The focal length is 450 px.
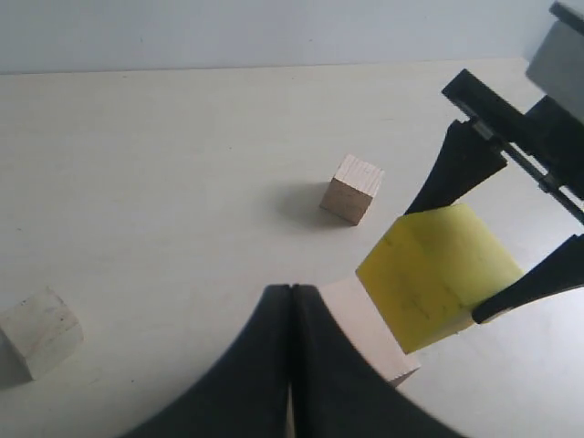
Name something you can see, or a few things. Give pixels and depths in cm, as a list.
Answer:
- whitish cube [42,332]: 31.2 cm
- yellow cube [439,274]: 24.0 cm
- grained cube [350,188]: 47.6 cm

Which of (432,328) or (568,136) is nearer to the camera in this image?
(568,136)

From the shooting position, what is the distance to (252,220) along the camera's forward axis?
47.9 cm

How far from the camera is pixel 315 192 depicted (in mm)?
531

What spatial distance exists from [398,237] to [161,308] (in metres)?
0.23

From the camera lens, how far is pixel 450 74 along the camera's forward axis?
0.82 metres

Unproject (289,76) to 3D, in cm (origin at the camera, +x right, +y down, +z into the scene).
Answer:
(-0.1, -18.8, 69.0)

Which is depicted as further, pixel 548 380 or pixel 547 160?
pixel 548 380

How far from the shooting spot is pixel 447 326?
0.24 metres

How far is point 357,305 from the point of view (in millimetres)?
341

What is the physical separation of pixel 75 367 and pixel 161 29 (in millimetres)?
416

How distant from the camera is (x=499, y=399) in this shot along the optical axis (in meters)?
0.41

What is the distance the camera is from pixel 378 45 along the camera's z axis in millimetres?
748

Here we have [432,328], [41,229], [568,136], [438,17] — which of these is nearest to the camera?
[568,136]

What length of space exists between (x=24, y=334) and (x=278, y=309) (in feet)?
0.93

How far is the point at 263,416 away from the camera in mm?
62

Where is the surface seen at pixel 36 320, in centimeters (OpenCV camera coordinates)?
(-17.7, 8.5, 31.6)

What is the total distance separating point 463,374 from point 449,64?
61.3 cm
